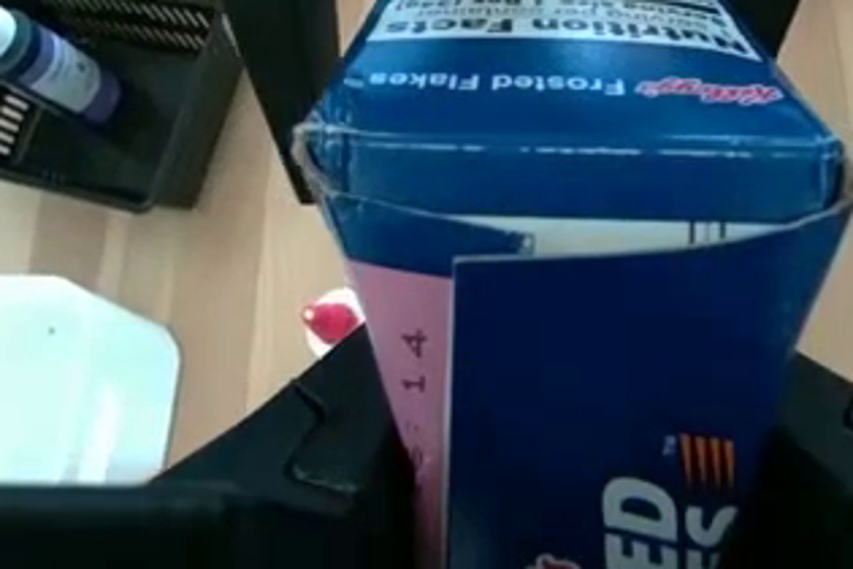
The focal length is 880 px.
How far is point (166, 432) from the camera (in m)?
0.42
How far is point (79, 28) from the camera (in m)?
0.51
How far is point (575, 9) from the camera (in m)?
0.08
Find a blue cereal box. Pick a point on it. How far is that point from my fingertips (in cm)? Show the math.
Where the fingertips would meet: pixel (541, 317), depth ≈ 11.0 cm
Blue cereal box: pixel (570, 155), depth ≈ 6.3 cm
Forward = object depth - fingertip depth = 6.3 - 11.0 = -4.7 cm
Right of the fingertips ≈ -0.2 cm
Down from the fingertips ≈ -2.0 cm
Straight-line distance = √(forward² + right² + down²) = √((-4.7)² + (-0.2)² + (-2.0)²) = 5.1 cm
